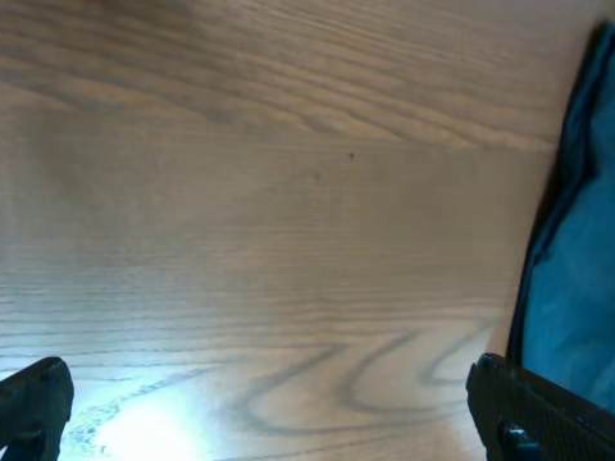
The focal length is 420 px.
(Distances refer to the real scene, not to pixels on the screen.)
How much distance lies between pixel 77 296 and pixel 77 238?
0.123 feet

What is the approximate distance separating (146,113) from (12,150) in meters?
0.085

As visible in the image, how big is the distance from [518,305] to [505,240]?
0.076m

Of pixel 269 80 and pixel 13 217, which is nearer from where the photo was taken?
pixel 13 217

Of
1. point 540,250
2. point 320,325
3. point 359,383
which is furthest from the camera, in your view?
point 540,250

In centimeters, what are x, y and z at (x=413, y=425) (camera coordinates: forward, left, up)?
(40.9, -10.1, -18.8)

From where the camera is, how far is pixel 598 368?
518 mm

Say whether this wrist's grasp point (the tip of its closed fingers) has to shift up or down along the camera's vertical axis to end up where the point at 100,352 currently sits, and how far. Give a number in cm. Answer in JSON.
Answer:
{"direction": "down", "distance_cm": 4.8}

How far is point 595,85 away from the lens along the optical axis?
51.9 cm

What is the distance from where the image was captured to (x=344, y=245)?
14.15 inches

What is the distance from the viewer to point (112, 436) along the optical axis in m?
0.270

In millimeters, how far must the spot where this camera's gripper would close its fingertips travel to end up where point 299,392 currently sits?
268

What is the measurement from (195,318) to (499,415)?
24.3 centimetres

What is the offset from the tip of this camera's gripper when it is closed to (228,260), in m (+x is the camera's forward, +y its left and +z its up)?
(0.214, 0.050, 0.011)

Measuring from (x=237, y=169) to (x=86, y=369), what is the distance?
17.2 cm

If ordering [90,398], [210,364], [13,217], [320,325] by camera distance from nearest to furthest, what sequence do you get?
[13,217] → [90,398] → [210,364] → [320,325]

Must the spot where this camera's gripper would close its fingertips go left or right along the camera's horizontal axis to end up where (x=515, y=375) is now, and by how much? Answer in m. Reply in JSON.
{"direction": "right", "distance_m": 0.049}

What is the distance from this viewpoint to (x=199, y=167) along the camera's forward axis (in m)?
0.294

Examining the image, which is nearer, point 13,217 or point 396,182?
point 13,217

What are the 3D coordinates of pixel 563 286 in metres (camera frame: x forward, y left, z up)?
(0.489, -0.285, -0.062)

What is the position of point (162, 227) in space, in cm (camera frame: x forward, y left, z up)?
(28.3, 10.2, 0.2)

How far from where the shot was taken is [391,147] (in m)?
0.381

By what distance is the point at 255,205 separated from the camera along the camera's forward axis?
318 mm

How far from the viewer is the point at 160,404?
0.940 feet

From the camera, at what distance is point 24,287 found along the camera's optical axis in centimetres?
24.1

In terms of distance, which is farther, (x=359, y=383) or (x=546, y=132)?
(x=546, y=132)

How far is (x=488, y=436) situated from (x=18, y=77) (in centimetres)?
29.2
